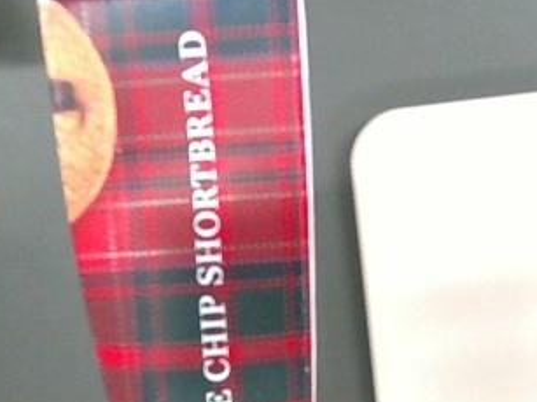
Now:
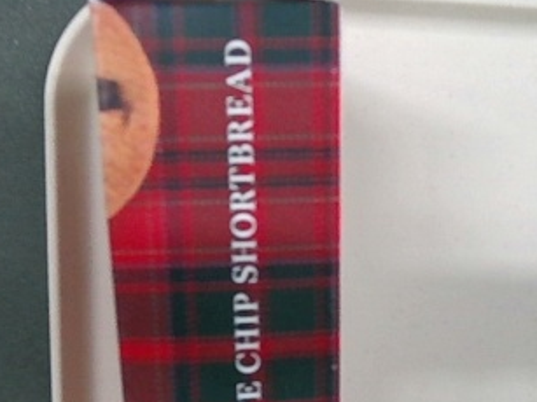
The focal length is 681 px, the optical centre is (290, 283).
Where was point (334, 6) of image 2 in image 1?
moved
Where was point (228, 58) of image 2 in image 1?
moved
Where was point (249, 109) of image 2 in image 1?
moved
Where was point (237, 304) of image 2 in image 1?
moved
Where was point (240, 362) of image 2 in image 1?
moved
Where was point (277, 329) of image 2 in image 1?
moved
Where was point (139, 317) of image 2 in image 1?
moved
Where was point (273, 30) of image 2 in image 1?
moved
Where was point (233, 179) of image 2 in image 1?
moved
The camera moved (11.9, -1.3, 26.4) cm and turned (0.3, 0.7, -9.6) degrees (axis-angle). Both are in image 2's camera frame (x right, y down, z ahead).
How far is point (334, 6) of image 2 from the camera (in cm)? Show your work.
In image 1: it moved, so can't triangulate
Depth ≈ 10.1 cm
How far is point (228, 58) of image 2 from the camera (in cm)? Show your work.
In image 1: it moved, so can't triangulate
Depth ≈ 10.1 cm
